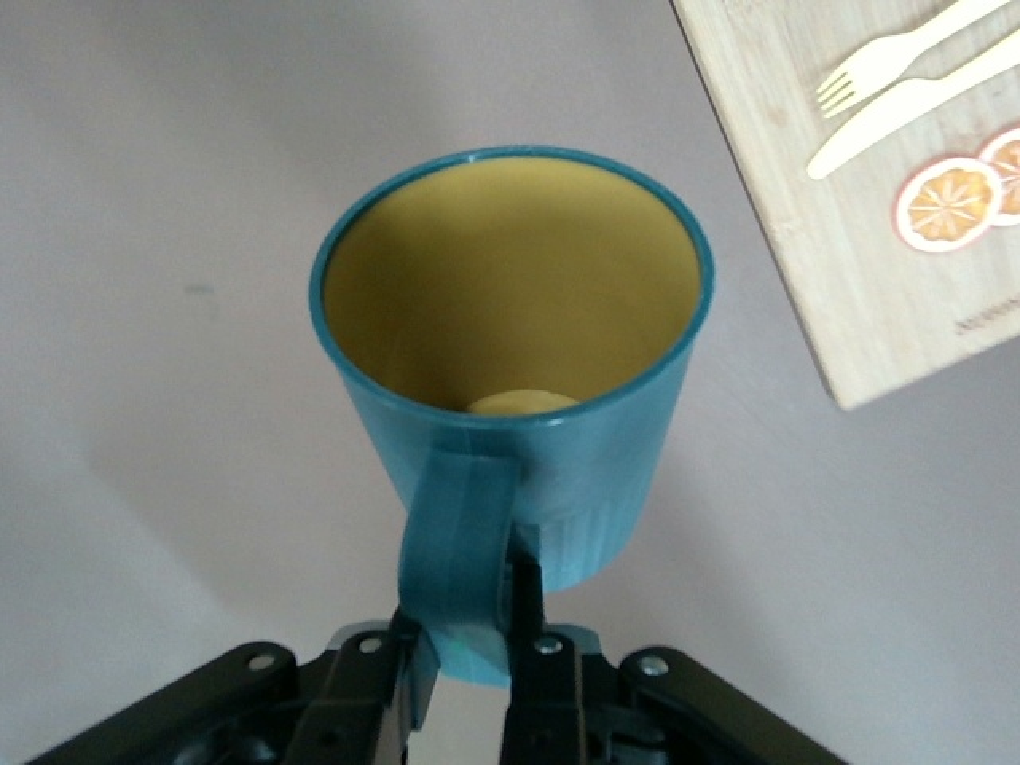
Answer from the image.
Prompt: depth of the handle at [458, 518]
Response: 11.3 centimetres

Prompt: need width of the handle at [458, 518]
Response: 1.9 centimetres

Prompt: At what distance from the camera does the cup at [512, 295] appear?
Response: 18.0 centimetres

